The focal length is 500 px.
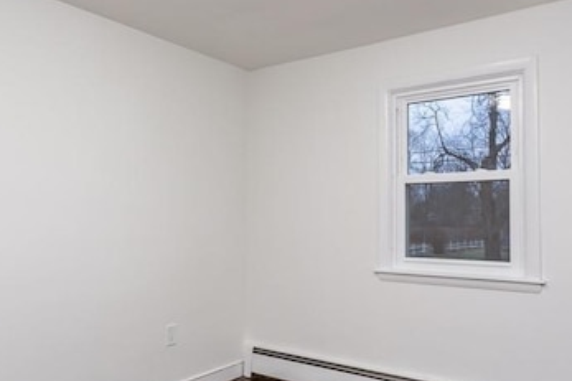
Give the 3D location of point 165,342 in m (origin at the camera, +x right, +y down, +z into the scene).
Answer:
(-0.79, 1.00, 3.24)

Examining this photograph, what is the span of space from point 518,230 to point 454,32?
124cm

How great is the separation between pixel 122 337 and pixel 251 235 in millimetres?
1307

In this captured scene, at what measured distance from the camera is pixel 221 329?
12.1ft

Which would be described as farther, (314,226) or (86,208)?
(314,226)

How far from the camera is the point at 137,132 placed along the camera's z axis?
3.12 m

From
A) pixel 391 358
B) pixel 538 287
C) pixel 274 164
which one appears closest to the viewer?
pixel 538 287

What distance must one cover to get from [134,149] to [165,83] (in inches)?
20.9

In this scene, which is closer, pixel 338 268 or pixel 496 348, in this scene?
pixel 496 348

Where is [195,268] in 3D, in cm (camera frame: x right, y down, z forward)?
(-64, 55, 350)

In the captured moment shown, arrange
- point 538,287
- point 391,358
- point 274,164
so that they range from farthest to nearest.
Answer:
1. point 274,164
2. point 391,358
3. point 538,287

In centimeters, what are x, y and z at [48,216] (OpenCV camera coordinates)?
(-126, 14, 262)

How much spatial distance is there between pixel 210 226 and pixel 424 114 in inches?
66.3

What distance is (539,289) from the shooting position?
2715 millimetres

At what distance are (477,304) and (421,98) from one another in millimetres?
1330

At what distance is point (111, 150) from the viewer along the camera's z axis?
296cm

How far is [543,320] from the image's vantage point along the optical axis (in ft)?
8.86

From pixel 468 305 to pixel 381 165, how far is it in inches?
40.4

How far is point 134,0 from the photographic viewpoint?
2.71m

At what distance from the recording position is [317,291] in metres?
3.57

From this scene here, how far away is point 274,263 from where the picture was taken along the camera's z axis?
12.5 feet

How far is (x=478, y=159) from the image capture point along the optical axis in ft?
9.95
